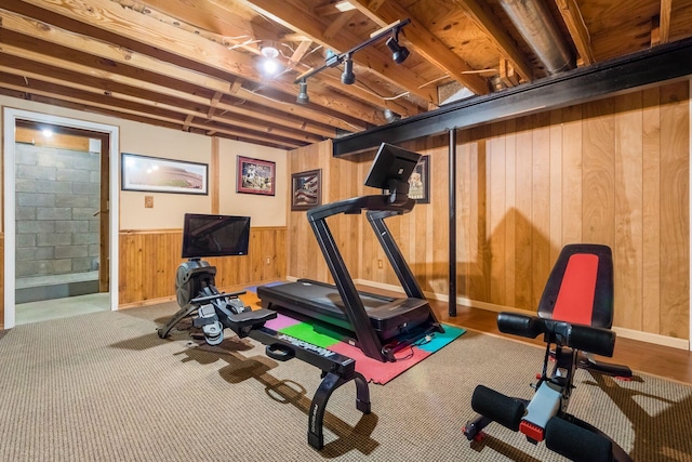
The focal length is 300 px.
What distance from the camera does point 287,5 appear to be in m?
2.01

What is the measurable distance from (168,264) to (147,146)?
1596mm

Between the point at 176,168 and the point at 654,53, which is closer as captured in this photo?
the point at 654,53

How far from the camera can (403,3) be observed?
7.01 feet

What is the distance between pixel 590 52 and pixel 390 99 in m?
1.82

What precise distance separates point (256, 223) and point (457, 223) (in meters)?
3.22

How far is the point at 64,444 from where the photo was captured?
58.2 inches

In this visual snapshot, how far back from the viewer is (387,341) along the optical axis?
254 cm

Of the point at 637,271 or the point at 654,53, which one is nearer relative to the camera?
the point at 654,53

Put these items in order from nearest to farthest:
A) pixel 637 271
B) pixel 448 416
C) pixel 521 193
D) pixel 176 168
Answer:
pixel 448 416 → pixel 637 271 → pixel 521 193 → pixel 176 168

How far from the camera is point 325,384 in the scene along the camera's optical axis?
1562 mm

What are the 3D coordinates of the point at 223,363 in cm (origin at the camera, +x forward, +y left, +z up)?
(233, 94, -101)

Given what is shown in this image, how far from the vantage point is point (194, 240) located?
2844mm

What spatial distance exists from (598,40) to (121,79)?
4.16m

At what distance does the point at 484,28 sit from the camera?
2.05 meters

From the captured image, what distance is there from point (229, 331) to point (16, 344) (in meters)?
1.77

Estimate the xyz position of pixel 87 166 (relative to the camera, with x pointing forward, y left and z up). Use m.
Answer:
(5.48, 4.67, 1.17)

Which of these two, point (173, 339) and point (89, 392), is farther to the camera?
point (173, 339)

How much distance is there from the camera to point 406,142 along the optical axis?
14.2 feet

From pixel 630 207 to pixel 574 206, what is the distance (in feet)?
1.33

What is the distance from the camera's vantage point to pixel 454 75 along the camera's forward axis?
2.76m

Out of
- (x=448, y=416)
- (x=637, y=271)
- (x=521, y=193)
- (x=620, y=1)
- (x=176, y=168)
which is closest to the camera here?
(x=448, y=416)

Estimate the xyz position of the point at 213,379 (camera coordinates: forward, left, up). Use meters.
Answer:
(2.09, 0.91, -1.02)
